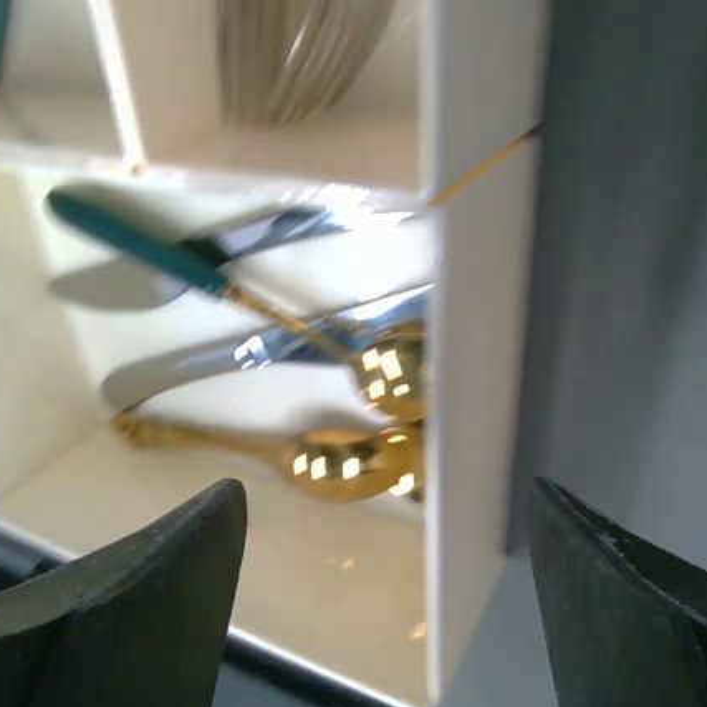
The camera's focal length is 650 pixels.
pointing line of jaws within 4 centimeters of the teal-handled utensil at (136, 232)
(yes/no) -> No.
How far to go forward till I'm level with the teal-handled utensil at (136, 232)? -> 122 millimeters more.
